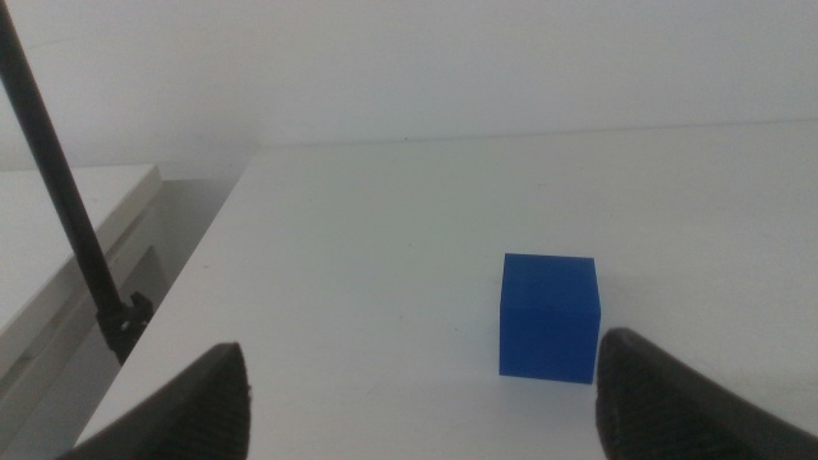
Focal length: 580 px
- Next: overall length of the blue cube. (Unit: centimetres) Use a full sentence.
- Based on the photo, the length of the blue cube is estimated at 7.0 centimetres.
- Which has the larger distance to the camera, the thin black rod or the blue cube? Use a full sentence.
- Ranking the thin black rod and the blue cube by depth, the farther comes out as the thin black rod.
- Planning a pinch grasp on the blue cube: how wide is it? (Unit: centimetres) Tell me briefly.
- Width-wise, the blue cube comes in at 5.0 centimetres.
